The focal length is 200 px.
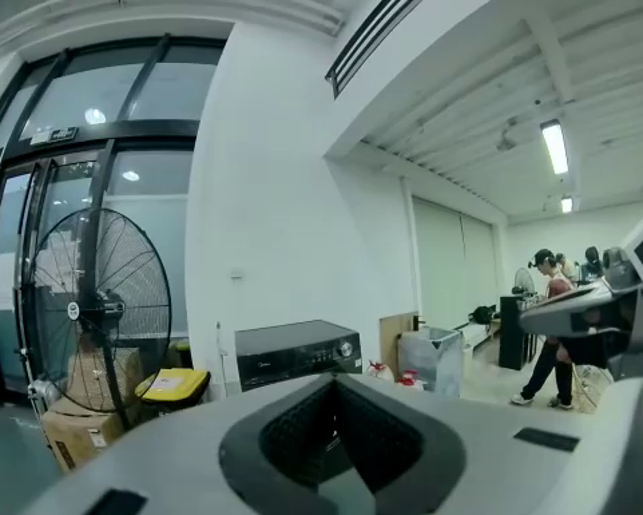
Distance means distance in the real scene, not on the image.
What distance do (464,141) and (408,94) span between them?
1.284 meters

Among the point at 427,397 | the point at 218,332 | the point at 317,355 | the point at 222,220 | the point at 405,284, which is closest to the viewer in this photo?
the point at 427,397

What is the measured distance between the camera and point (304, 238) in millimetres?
1765

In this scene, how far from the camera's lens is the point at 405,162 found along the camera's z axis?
97.03 inches

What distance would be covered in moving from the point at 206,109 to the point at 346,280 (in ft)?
6.880

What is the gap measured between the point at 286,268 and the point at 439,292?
7.847 feet

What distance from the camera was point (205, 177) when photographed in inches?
57.74

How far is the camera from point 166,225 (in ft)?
5.185

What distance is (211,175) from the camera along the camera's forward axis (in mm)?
1493

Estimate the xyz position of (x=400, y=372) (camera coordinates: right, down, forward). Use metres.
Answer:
(0.875, 1.275, 1.944)

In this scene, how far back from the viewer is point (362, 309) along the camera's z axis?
1928 mm

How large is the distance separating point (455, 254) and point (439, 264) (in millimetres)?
607

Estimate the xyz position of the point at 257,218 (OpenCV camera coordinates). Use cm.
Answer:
(-52.4, -32.0, 161.3)

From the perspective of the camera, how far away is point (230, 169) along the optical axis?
5.140 ft

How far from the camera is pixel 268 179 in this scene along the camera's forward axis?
1.697 meters

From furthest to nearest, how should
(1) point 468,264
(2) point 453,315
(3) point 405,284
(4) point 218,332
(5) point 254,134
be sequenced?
1. (1) point 468,264
2. (2) point 453,315
3. (3) point 405,284
4. (5) point 254,134
5. (4) point 218,332

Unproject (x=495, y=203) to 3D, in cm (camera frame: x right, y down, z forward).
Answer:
(395.2, -130.2, 369.9)

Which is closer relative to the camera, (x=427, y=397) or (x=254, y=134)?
(x=427, y=397)

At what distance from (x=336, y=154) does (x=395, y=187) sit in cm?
91.0

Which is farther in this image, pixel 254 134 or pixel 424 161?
pixel 424 161

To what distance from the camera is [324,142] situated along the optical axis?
77.45 inches

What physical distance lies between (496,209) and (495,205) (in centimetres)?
28.8

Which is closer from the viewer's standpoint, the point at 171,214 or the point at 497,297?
the point at 171,214
